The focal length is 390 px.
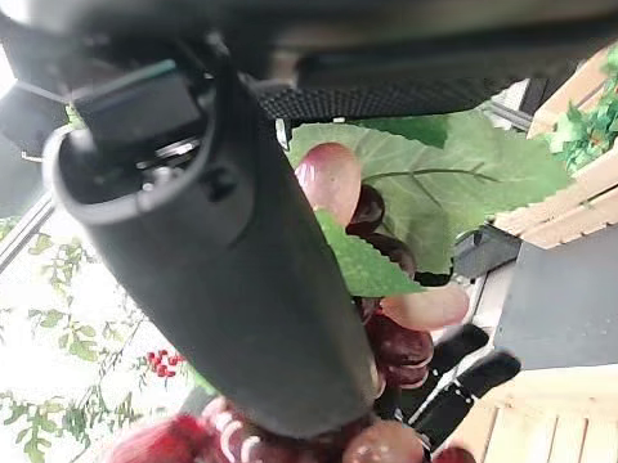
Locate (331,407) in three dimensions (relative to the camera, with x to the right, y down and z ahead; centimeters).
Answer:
(0.5, 3.7, 8.2)

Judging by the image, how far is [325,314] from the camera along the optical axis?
6.8cm

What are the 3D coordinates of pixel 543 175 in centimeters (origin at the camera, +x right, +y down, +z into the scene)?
(7.2, -1.7, 11.7)

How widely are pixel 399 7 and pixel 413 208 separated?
3.50 inches

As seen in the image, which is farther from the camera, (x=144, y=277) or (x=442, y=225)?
(x=442, y=225)

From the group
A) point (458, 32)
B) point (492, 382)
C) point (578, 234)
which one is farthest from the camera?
point (578, 234)

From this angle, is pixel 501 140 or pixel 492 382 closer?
pixel 501 140

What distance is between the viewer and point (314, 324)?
67 mm

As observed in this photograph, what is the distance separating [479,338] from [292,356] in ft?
0.576

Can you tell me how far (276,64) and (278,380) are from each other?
0.053 m

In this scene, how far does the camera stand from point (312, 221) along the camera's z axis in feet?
0.210

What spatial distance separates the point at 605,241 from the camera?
24.71 inches

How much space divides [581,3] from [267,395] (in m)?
0.076

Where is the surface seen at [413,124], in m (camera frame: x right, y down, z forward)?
(0.031, -0.032, 0.114)

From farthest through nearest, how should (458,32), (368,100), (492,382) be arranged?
(492,382), (368,100), (458,32)

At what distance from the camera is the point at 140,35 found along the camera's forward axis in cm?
4.7

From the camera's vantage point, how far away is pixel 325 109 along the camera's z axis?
0.077 metres

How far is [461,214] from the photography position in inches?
5.06

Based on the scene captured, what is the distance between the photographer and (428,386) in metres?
0.208

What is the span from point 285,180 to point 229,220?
1.1cm

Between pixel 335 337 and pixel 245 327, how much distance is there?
0.019 metres

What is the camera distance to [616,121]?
25.50 inches

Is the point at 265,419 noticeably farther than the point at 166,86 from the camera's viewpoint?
Yes
